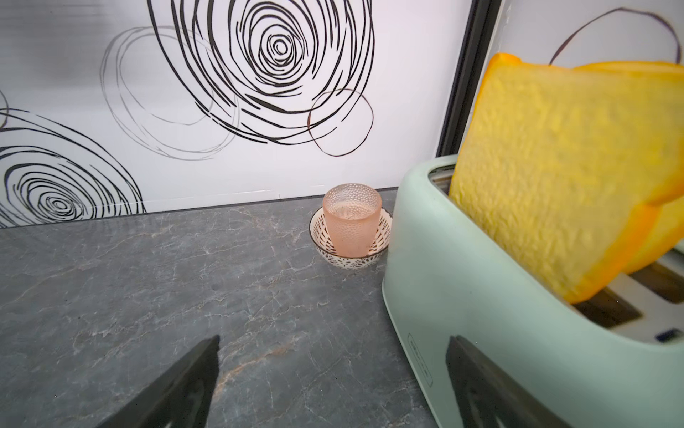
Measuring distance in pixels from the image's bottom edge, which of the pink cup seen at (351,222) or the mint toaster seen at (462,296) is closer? the mint toaster
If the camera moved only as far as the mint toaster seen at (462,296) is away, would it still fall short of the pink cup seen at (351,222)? yes
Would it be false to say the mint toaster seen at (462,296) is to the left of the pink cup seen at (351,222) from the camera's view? yes
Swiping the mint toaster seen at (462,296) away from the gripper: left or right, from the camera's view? right
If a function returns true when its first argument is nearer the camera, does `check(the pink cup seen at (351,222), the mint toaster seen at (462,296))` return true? no
